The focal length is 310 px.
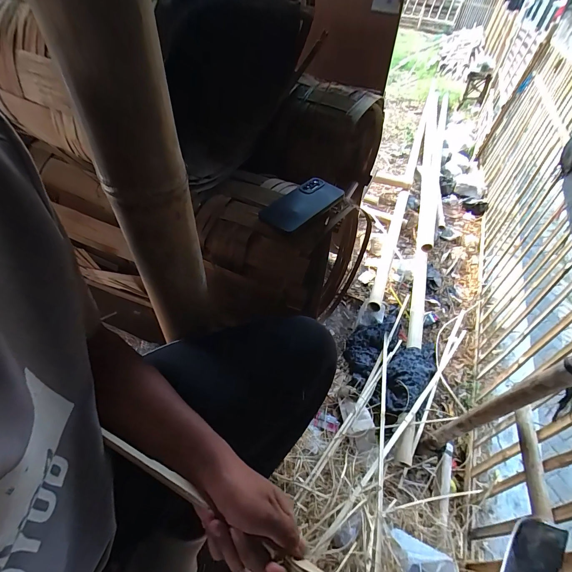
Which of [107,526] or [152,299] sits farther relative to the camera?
[152,299]

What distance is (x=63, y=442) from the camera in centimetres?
30.2

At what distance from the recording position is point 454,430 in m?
1.024

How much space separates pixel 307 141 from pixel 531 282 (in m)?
1.132

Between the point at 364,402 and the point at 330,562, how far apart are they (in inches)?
20.43

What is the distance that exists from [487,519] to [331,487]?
57.4 cm

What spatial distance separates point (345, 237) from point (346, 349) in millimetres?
652

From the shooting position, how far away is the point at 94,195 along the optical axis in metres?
0.579

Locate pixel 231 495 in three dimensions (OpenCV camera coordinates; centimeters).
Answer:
(-5.4, 20.5, 30.2)

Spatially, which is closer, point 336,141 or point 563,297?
point 336,141

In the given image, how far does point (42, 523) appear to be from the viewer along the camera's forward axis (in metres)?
0.268

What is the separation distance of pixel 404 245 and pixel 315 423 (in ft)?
4.553

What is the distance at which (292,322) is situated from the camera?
1.712ft

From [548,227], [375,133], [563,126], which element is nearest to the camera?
[375,133]

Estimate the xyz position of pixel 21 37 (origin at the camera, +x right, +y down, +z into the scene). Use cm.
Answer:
(-32.7, -30.7, 38.0)

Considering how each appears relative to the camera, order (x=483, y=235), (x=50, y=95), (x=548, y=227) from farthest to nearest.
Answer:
(x=483, y=235), (x=548, y=227), (x=50, y=95)

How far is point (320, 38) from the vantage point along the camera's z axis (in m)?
0.848

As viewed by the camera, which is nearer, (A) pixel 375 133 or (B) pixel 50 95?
(B) pixel 50 95

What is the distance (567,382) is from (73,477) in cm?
93.1

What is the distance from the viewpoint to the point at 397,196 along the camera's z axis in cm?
250.9

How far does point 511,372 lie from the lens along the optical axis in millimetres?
1130

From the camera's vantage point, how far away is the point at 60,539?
27.5cm

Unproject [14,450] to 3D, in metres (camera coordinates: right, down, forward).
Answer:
(-0.184, 0.111, 0.209)
